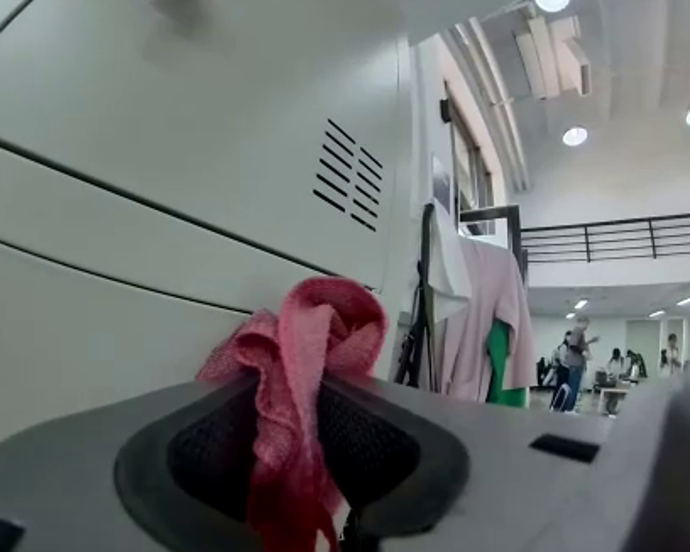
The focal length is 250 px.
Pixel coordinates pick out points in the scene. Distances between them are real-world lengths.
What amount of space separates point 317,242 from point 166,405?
4.33 inches

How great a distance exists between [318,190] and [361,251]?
53mm

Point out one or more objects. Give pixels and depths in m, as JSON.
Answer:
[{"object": "locker door", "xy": [60, 312], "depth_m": 0.052}, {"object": "cloth", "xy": [303, 369], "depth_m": 0.093}]

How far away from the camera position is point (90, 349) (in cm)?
6.1

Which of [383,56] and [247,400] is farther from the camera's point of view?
[383,56]

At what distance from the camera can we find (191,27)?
0.077 m

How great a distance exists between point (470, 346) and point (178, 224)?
2.861ft

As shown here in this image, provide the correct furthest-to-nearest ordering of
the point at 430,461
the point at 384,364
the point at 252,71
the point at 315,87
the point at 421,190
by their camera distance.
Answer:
the point at 421,190
the point at 384,364
the point at 315,87
the point at 252,71
the point at 430,461

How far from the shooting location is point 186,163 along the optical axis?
0.086m

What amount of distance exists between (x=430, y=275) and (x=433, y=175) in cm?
99.4

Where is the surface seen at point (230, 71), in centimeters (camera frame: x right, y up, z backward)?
(-5.3, 10.4, -9.7)

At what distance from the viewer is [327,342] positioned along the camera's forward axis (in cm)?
10.2

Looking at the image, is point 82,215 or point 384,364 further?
point 384,364

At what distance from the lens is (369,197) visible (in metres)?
0.187

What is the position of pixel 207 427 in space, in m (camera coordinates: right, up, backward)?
(-0.036, -0.044, -0.060)

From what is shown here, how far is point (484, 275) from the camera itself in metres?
0.824

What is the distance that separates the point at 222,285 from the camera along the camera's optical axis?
10.2 centimetres

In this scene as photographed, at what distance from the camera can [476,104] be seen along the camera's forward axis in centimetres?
363.0
